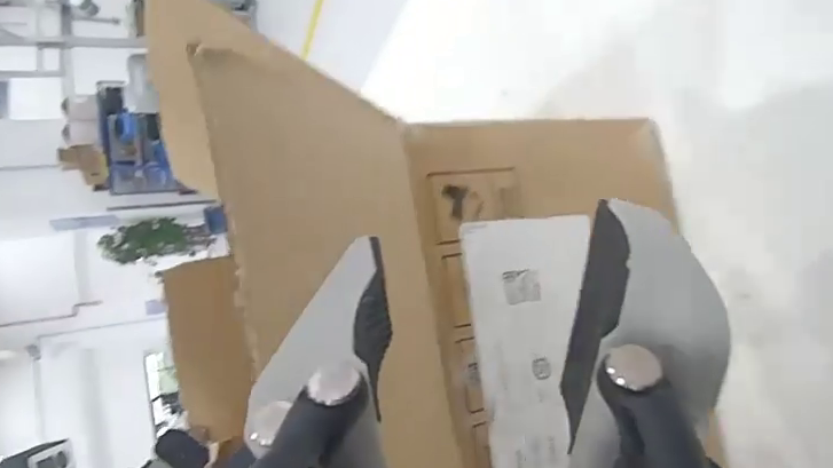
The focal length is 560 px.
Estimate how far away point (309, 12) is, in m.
3.349
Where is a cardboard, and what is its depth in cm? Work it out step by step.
Pixel: (204, 319)
Edges: (194, 261), (226, 441)
Size in the image = √((226 − 194)² + (441 − 261)²) = 183 px
Physical size ≈ 17.6 cm
Distance = focal length × physical size / size in the image = 560 × 17.6 / 183 = 53.9 cm
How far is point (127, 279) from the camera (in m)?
6.413
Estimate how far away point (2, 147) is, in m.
4.830
